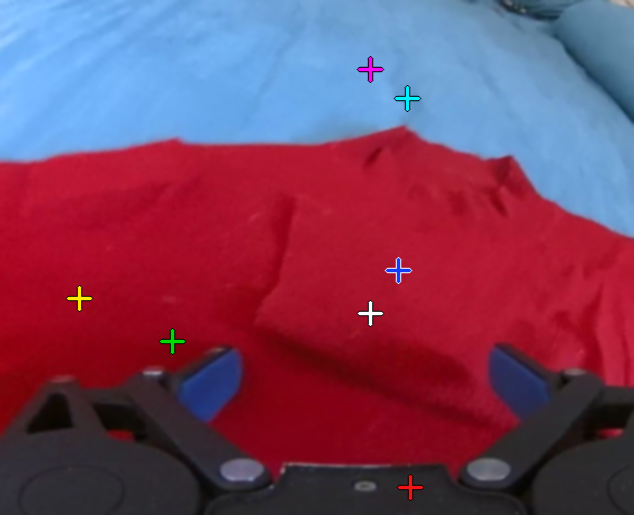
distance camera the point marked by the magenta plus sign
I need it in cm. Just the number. 36.4
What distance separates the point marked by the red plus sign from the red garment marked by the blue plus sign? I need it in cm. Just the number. 14.0
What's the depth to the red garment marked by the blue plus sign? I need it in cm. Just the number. 19.2
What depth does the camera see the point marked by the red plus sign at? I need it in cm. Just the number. 5.7
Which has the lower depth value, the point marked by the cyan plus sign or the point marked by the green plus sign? point marked by the green plus sign
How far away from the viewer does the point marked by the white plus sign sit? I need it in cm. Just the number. 17.1
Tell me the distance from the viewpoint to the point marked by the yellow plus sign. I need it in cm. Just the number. 14.3
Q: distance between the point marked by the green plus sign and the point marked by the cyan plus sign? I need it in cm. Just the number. 28.9
